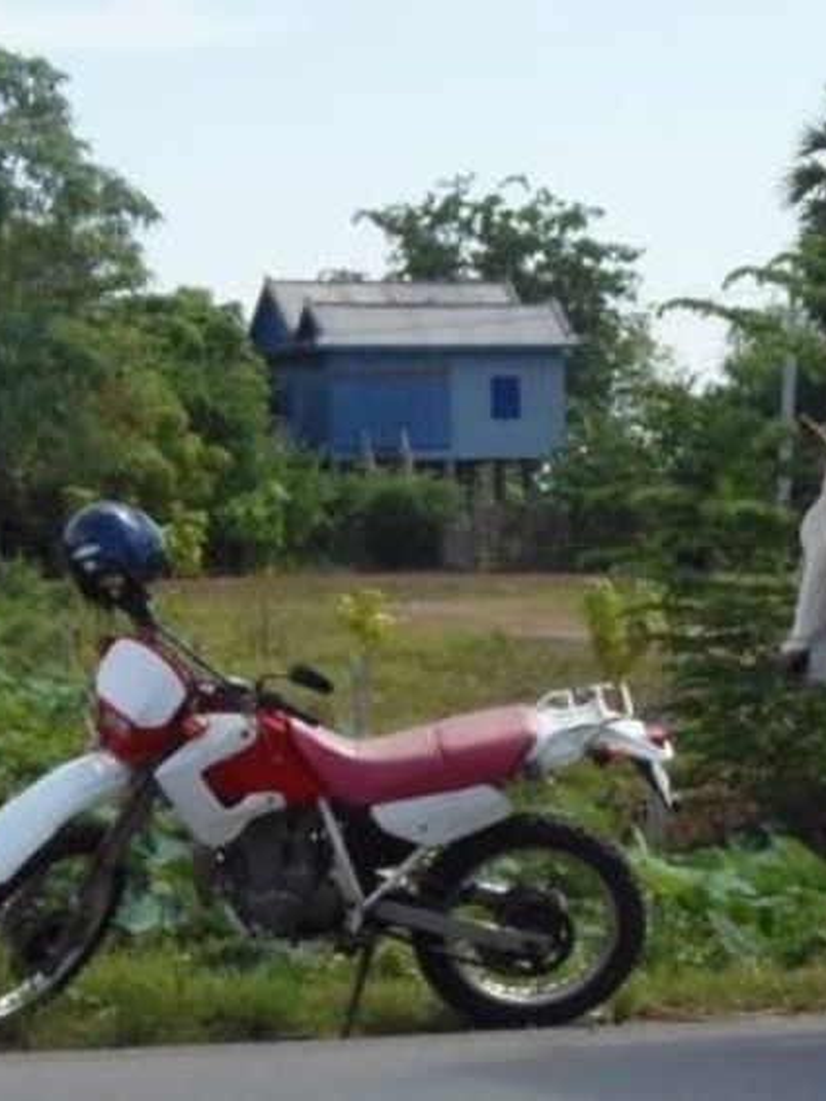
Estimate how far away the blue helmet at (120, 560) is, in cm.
925.0
